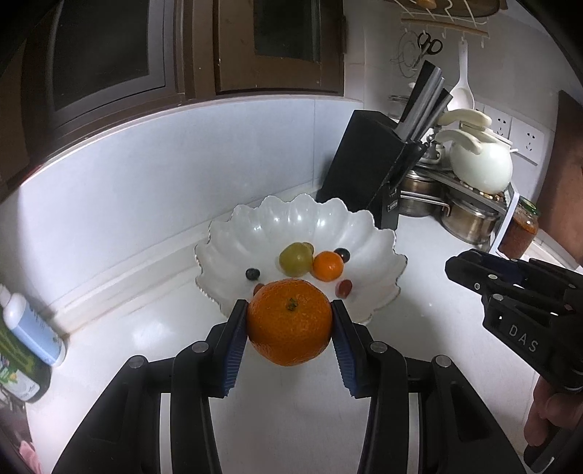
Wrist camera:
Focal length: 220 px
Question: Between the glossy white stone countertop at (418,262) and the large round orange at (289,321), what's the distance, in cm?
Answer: 35.6 cm

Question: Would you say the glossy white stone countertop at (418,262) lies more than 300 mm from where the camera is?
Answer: yes

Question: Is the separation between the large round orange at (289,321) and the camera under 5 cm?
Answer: no

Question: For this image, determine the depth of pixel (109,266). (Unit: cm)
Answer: 26.5 cm

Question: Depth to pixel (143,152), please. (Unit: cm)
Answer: 23.4 cm

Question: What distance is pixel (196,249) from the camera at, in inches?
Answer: 11.0 in

